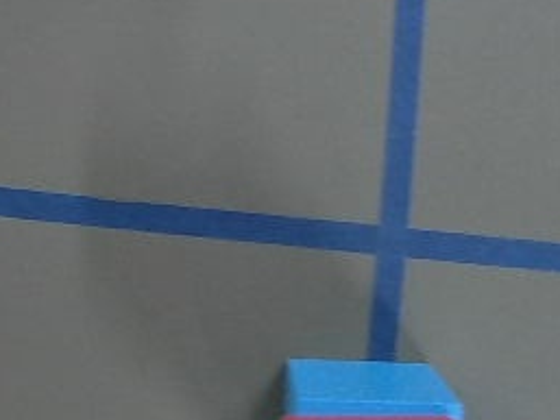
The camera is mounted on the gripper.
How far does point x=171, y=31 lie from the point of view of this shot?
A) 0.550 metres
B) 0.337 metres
B) 0.337 metres
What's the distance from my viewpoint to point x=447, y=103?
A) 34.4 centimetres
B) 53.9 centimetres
A) 34.4 centimetres
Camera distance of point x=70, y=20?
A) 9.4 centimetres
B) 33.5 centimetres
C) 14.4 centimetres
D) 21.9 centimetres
B) 33.5 centimetres
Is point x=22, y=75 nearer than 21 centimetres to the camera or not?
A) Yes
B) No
B) No
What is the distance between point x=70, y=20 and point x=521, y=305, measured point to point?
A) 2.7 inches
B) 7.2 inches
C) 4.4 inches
B) 7.2 inches
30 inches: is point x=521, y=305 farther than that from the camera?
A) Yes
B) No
B) No
